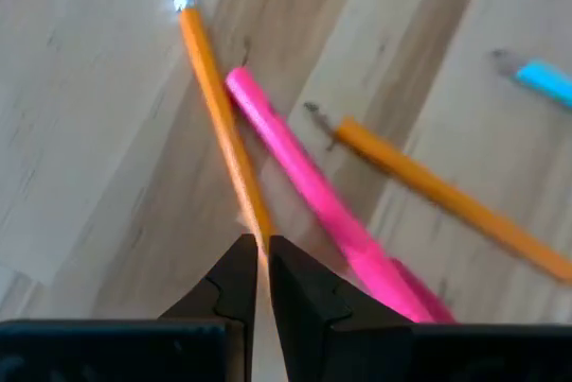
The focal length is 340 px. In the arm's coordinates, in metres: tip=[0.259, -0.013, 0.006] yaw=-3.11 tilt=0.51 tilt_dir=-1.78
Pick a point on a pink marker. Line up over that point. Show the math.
Pink marker: pixel (319, 191)
Going straight down, the gripper lands at: (260, 254)
Gap right in the image ≈ 0.019 m
Gap up in the image ≈ 0.021 m
Image right, in the arm's axes = (cos(yaw), sin(yaw)) = (cos(-3.11), sin(-3.11)) = (-1.000, -0.032)
Image up, in the arm's axes = (-sin(yaw), cos(yaw)) = (0.032, -1.000)
Move = gap right × image right + gap up × image up = 0.019 × (-1.000, -0.032) + 0.021 × (0.032, -1.000) = (-0.018, -0.022) m
Goal = tip + move = (0.259, -0.013) + (-0.018, -0.022) = (0.241, -0.035) m
Distance to move = √((-0.018)² + (-0.022)²) = 0.028 m
Already lined up (within 0.02 m)? 0.028 ≥ 0.02, so no
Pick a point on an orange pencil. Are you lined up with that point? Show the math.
Orange pencil: pixel (216, 106)
Going straight down, the gripper lands at: (260, 254)
Gap right in the image ≈ -0.016 m
Gap up in the image ≈ 0.051 m
Image right, in the arm's axes = (cos(yaw), sin(yaw)) = (cos(-3.11), sin(-3.11)) = (-1.000, -0.032)
Image up, in the arm's axes = (-sin(yaw), cos(yaw)) = (0.032, -1.000)
Move = gap right × image right + gap up × image up = -0.016 × (-1.000, -0.032) + 0.051 × (0.032, -1.000) = (0.018, -0.050) m
Goal = tip + move = (0.259, -0.013) + (0.018, -0.050) = (0.277, -0.063) m
Distance to move = √(0.018² + (-0.050)²) = 0.053 m
Lined up (within 0.02 m)? 0.053 ≥ 0.02, so no
